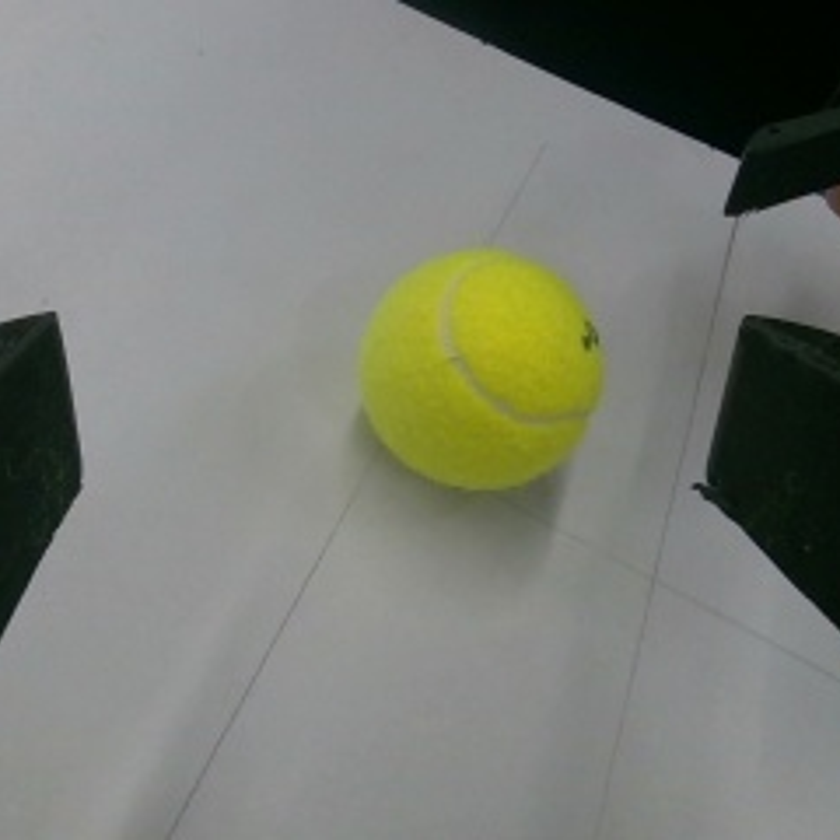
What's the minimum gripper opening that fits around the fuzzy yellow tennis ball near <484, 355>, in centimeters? 6.2 centimeters
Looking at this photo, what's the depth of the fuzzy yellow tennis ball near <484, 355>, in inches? 7.3 inches
